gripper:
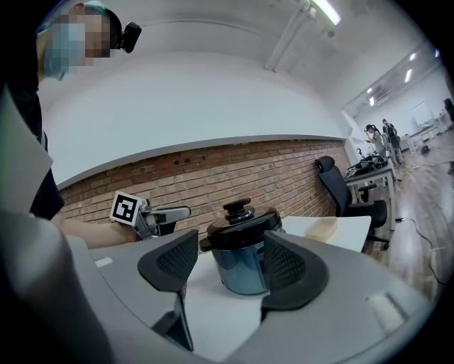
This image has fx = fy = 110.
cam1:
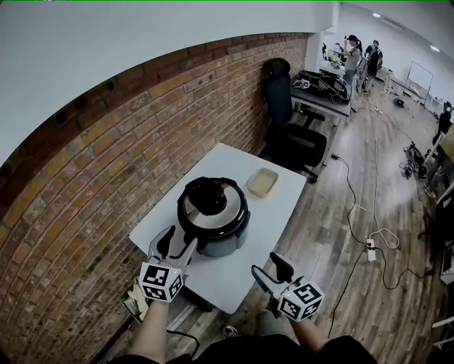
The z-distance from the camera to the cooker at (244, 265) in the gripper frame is 21 cm.
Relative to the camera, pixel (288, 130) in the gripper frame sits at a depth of 88 cm.
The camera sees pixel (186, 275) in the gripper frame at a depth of 7 cm.
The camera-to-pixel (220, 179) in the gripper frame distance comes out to 74 cm.
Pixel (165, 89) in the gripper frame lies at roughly 65 cm from the camera.
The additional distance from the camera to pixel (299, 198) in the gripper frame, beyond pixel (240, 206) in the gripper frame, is 55 cm.
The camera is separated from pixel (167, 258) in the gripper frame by 5 cm.
